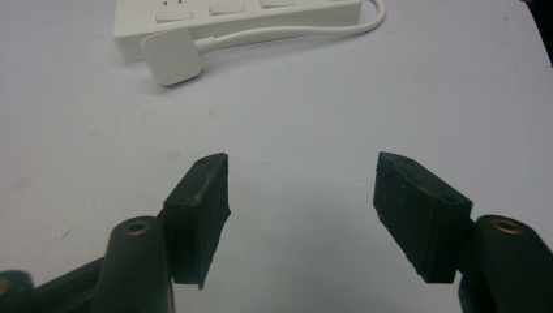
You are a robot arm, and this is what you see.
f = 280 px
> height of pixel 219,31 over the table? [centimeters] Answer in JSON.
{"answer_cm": 1.6}
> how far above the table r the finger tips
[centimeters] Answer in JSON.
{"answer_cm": 5.3}
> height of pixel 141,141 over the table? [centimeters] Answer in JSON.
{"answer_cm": 0.0}
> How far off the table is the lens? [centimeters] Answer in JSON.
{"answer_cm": 14.8}
